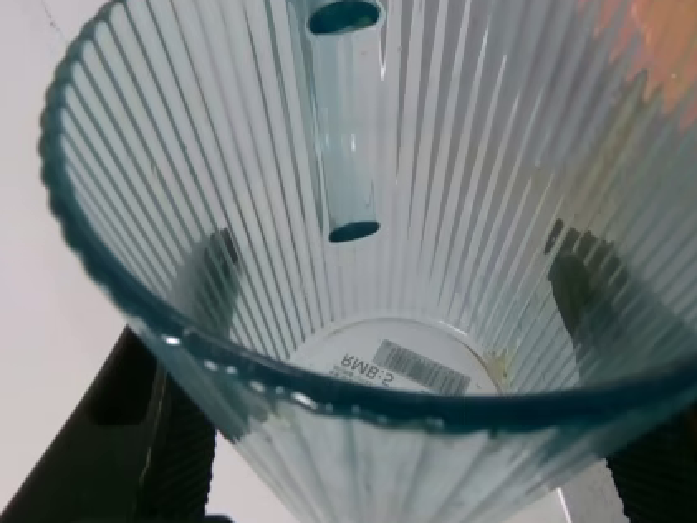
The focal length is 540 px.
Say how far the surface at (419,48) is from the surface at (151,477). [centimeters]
9.1
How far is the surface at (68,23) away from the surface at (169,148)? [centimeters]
35.1
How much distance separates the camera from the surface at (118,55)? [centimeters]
8.0
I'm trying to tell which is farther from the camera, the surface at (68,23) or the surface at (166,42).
surface at (68,23)
